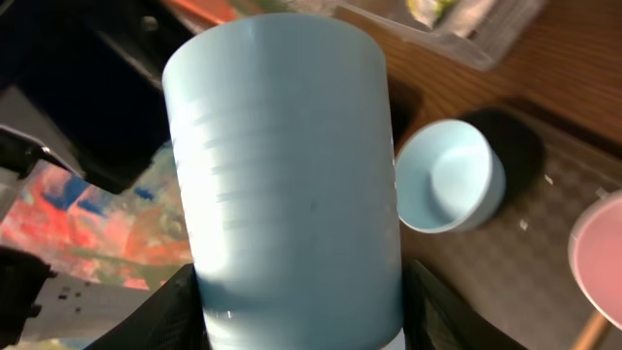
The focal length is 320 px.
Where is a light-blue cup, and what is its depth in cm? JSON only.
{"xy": [275, 82], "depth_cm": 7.2}
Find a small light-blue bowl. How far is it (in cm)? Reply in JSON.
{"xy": [450, 174], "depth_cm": 35.7}
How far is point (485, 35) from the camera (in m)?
0.324
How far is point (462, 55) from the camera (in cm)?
34.8
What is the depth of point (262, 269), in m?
0.072
